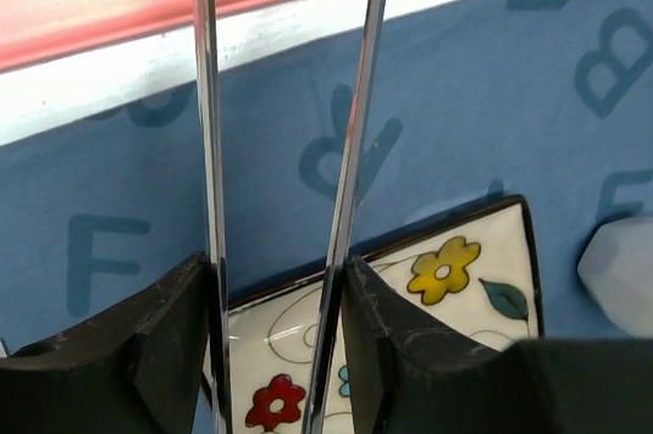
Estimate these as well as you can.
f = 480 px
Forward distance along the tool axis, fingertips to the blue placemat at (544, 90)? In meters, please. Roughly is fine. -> 0.15 m
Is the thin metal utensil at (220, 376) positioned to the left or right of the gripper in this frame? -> Left
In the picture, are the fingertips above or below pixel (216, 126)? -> Below
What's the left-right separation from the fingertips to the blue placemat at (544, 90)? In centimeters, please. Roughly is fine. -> 15 cm to the right
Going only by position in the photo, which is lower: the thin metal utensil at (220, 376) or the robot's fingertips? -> The thin metal utensil at (220, 376)
